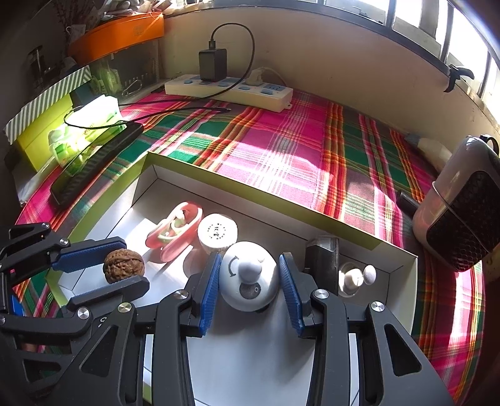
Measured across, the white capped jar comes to 2.7cm.
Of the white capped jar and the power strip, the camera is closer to the white capped jar.
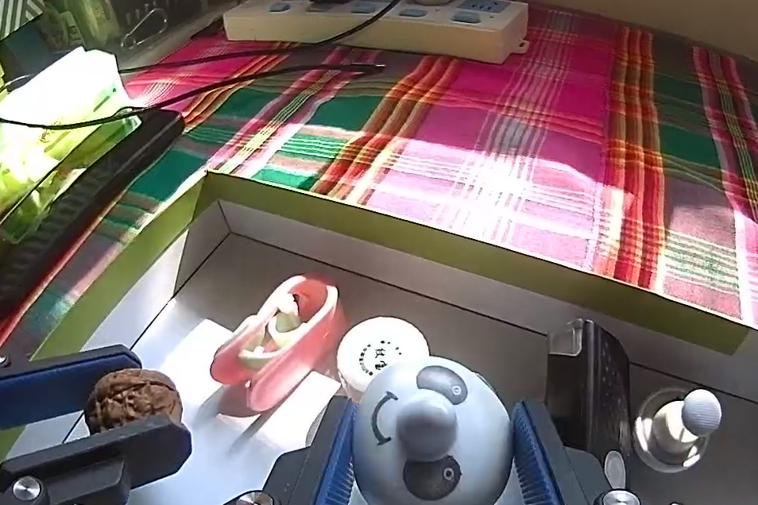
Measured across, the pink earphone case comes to 2.6cm.
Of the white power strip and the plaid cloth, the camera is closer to the plaid cloth.
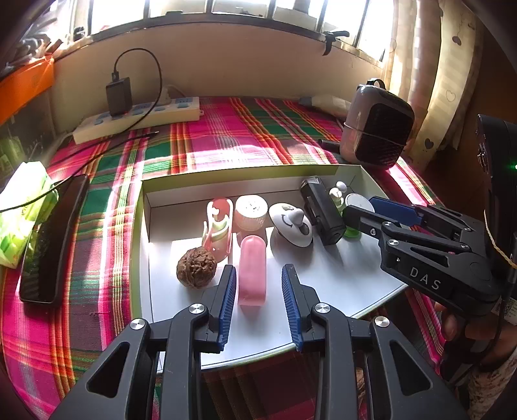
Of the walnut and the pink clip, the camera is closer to the walnut.
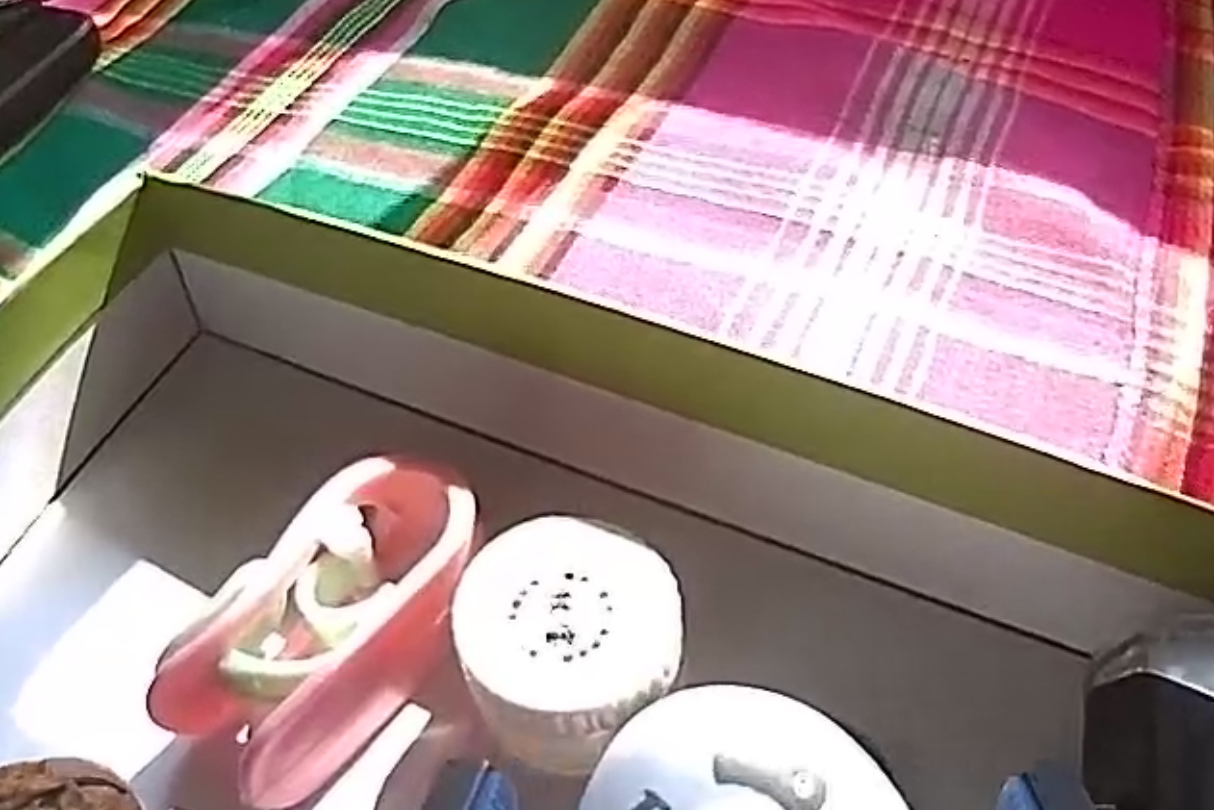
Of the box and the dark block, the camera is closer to the dark block.
